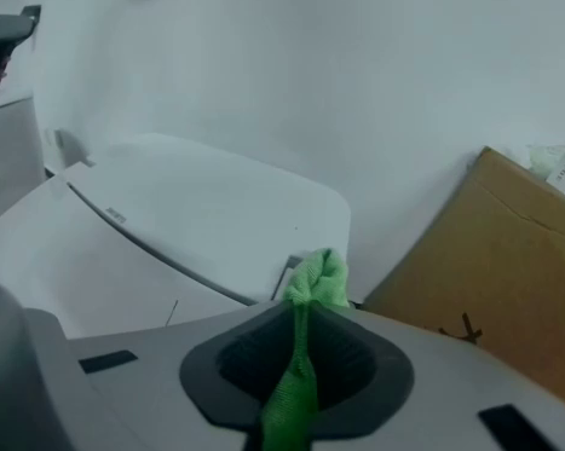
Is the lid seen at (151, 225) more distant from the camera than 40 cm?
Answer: nope
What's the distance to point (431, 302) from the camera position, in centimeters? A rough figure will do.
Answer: Maybe 27 cm.
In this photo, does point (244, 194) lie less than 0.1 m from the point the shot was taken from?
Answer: nope
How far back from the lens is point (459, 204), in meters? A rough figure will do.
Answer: About 0.26 m from the camera.
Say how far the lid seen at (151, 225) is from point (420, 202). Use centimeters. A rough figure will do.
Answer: I get 44 cm.
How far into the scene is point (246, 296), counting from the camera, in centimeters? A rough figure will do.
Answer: Its depth is about 13 cm.
